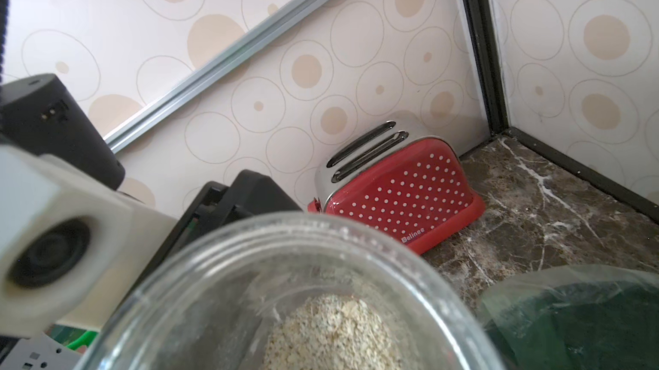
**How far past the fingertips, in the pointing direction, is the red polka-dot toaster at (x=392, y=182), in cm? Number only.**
35

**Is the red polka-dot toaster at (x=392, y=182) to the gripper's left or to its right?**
right

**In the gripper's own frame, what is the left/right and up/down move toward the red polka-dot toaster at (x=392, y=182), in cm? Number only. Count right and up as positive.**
[11, -12]

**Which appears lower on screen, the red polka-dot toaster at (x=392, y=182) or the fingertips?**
the fingertips

